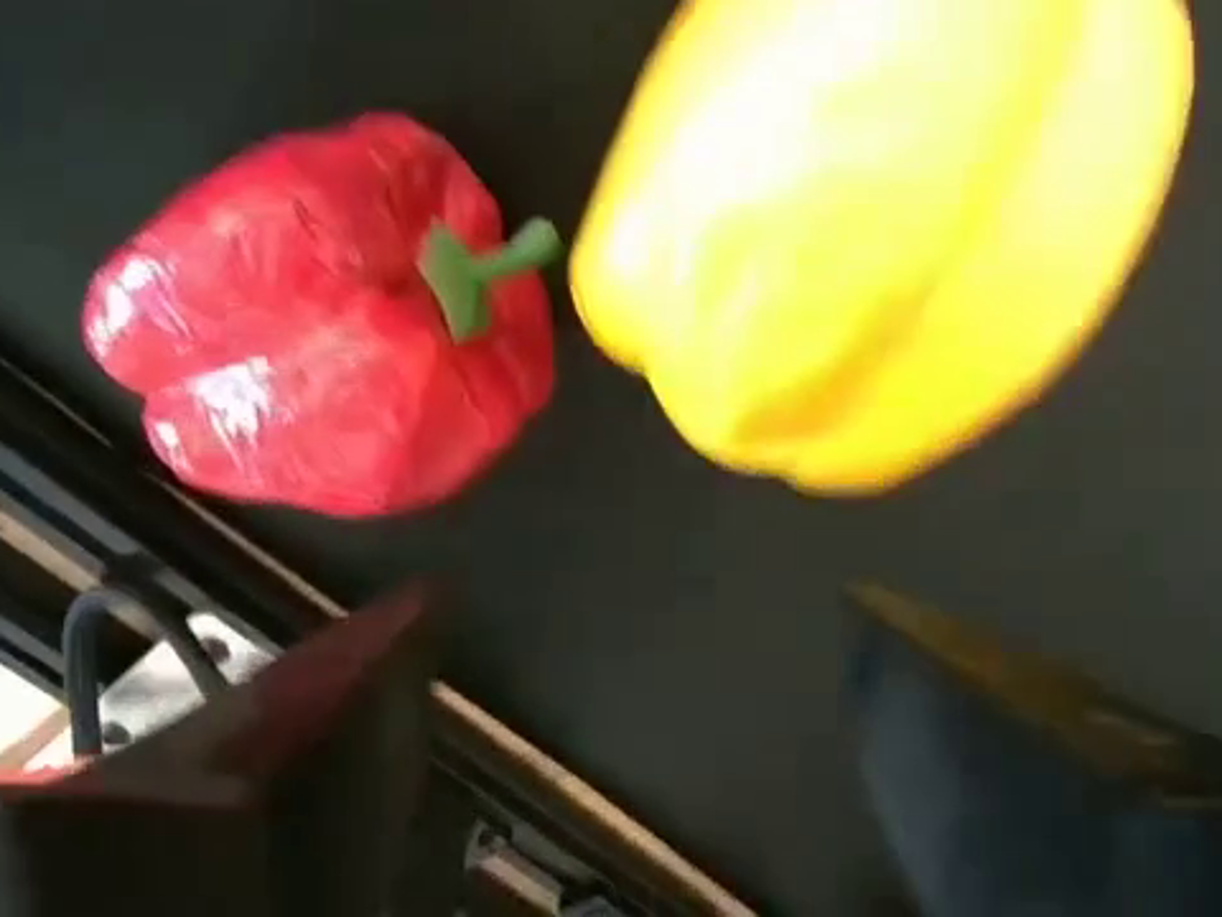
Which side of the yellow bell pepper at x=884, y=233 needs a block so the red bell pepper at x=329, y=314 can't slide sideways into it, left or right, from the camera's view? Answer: Left
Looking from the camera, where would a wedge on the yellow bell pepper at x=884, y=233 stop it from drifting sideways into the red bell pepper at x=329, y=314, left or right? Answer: Left
